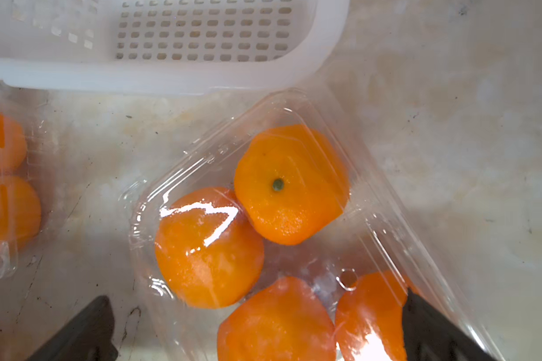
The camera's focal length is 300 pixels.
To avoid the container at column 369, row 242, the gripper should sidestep left.
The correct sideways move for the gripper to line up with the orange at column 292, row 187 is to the right.
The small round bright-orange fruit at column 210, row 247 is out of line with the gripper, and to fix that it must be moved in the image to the right.
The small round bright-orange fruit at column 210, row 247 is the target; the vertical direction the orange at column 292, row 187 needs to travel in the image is down.
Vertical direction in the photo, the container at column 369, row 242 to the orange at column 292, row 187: up.
